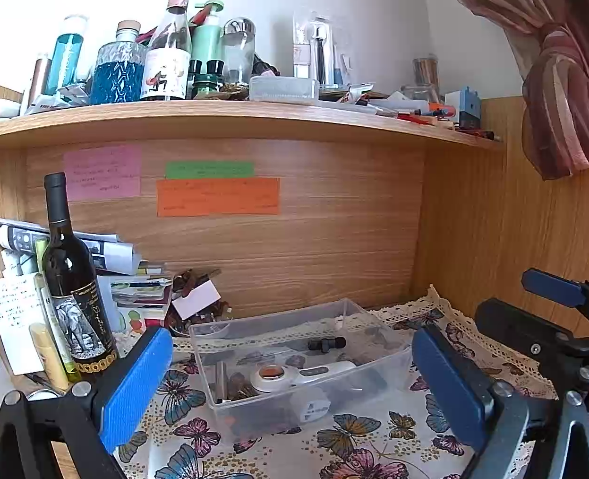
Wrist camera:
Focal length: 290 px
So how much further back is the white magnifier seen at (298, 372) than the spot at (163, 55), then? 12.0 cm
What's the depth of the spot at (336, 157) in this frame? 51.0 cm
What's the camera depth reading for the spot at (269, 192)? 49.1 cm
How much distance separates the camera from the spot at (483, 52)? 39.7 cm
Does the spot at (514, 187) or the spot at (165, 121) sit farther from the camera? The spot at (514, 187)
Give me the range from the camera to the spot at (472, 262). 45.6 cm
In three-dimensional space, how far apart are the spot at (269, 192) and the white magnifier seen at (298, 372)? 29.3 cm
